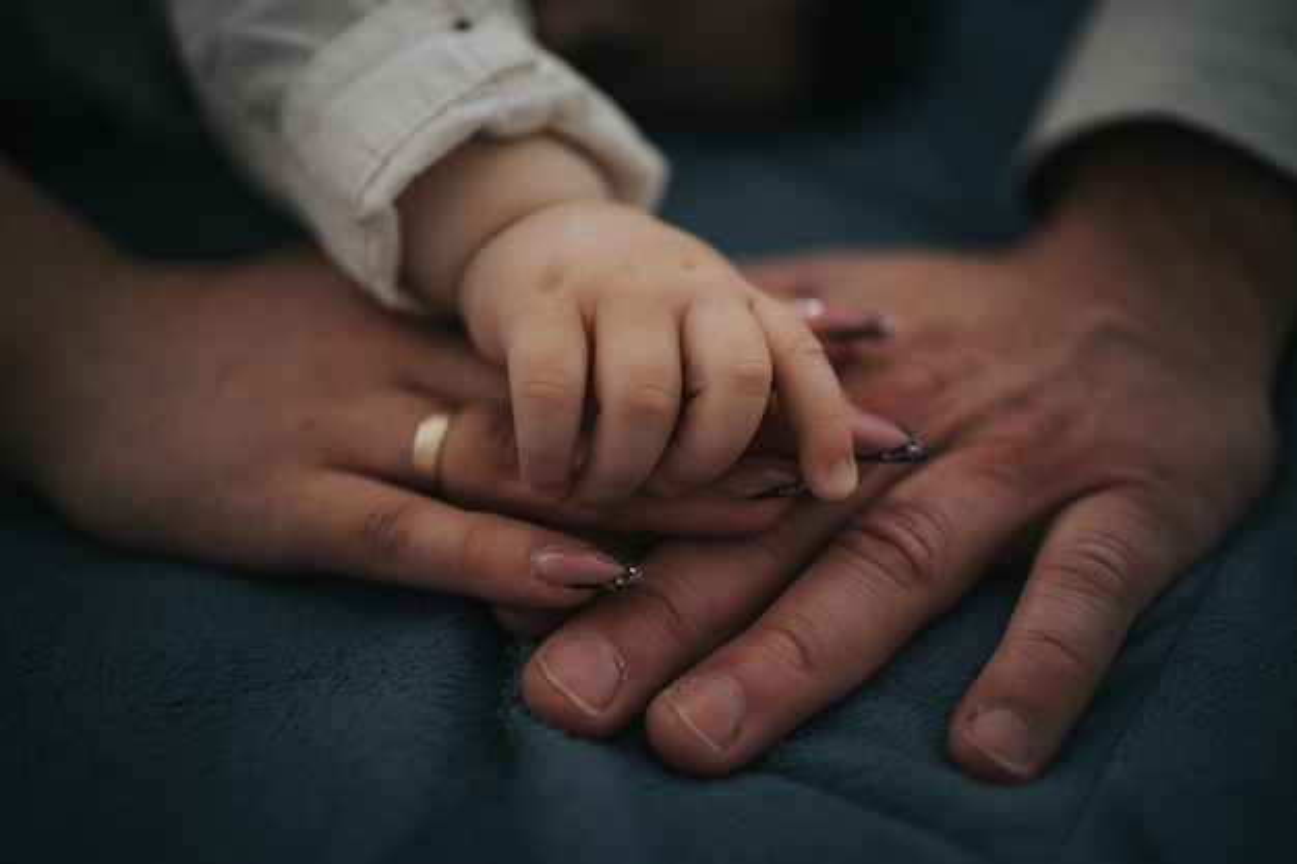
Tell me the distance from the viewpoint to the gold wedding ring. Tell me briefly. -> Measured from the camera, the gold wedding ring is 28.3 cm away.
